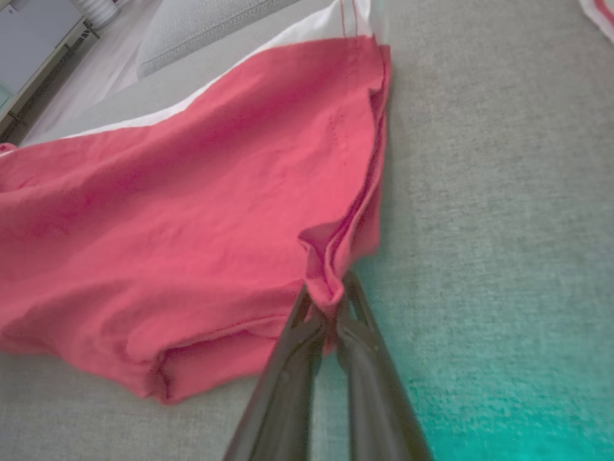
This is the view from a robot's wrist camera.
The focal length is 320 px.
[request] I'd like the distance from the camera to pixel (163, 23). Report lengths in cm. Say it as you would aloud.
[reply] fifty-four centimetres
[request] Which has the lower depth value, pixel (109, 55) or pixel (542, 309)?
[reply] pixel (542, 309)
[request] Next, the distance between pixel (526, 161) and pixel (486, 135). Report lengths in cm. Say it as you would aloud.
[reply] two centimetres
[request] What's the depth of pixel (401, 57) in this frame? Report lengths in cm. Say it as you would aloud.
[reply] sixteen centimetres
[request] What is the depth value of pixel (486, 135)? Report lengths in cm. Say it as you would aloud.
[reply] eleven centimetres
